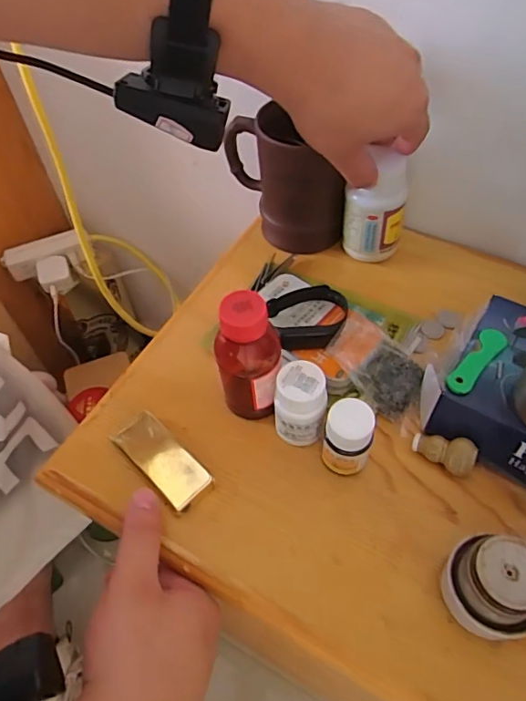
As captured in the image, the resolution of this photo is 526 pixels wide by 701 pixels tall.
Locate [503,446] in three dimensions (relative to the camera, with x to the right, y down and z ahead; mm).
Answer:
(156, 62, 331)

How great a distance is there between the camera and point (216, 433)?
377 millimetres

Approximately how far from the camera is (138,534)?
0.307 m

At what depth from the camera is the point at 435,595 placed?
0.987 ft

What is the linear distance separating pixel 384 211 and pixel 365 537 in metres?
0.254

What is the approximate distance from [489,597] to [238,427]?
0.192 m

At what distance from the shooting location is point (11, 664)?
0.260 m

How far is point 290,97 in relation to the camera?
303 mm

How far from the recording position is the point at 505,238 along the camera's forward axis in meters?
0.468

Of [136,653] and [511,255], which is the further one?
[511,255]

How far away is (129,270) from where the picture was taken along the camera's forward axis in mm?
772

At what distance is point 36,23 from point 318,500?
32.2 centimetres

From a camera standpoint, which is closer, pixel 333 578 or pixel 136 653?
pixel 136 653

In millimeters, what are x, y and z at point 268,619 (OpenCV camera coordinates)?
(3, 161, 305)

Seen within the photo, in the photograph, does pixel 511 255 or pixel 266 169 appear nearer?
pixel 266 169

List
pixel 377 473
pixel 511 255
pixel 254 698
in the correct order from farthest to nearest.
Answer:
pixel 254 698 > pixel 511 255 > pixel 377 473

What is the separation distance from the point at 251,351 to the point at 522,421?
0.178 metres

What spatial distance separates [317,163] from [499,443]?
24.0 centimetres

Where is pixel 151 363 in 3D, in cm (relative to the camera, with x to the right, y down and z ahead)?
(-9.0, 1.0, 41.5)

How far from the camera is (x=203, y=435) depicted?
1.237 feet

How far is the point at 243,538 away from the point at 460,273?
29.7 cm

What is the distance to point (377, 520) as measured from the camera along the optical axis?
1.082 feet

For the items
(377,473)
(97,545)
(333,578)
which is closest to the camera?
(333,578)
